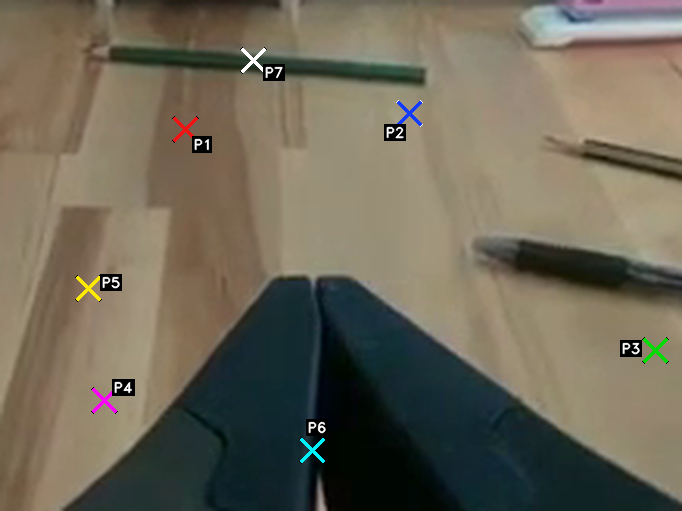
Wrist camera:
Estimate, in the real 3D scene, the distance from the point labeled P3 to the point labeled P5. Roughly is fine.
20 centimetres
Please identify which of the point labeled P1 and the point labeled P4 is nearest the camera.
the point labeled P4
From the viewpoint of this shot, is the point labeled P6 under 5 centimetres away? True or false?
false
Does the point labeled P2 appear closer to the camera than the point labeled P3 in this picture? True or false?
false
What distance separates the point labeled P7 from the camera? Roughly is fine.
51 centimetres
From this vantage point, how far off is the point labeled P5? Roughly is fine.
36 centimetres
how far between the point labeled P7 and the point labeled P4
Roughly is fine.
24 centimetres
